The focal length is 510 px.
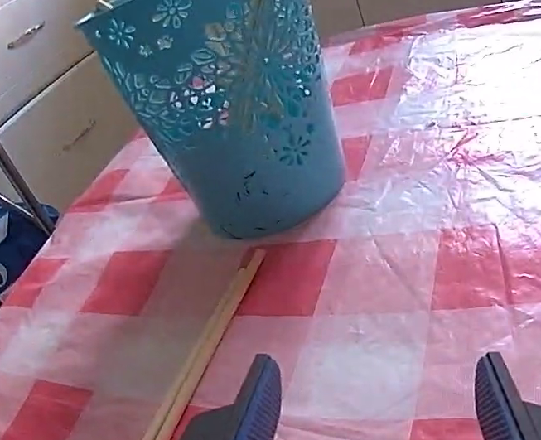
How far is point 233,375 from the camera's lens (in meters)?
0.230

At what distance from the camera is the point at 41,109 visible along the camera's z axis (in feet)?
4.278

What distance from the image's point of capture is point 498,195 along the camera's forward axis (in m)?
0.253

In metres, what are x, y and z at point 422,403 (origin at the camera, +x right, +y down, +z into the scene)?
(0.056, 0.070, 0.178)

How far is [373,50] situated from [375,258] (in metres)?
0.296

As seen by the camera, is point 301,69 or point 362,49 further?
point 362,49

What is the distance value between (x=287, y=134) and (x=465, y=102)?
151 mm

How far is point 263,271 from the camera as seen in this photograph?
28.3 cm

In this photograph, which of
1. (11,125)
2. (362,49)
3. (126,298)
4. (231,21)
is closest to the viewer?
(231,21)

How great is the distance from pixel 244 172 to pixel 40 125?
1224mm

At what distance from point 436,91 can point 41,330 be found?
339 millimetres

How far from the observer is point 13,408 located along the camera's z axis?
10.63 inches

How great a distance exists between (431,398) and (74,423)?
18.4 cm

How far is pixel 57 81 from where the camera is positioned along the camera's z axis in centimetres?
134.9

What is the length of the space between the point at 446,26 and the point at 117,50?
13.61 inches

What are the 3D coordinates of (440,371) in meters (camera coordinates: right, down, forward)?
(0.065, 0.060, 0.186)

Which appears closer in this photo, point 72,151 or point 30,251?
point 30,251

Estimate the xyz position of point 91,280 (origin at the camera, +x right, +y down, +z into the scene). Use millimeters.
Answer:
(-129, 41, 348)

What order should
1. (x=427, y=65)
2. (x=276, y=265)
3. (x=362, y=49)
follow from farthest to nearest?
(x=362, y=49) > (x=427, y=65) > (x=276, y=265)

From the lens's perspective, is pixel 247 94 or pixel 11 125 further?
pixel 11 125

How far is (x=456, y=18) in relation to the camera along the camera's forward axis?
45.9 centimetres

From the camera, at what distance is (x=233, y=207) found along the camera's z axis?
29.9 centimetres

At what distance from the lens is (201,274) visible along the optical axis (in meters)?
0.304
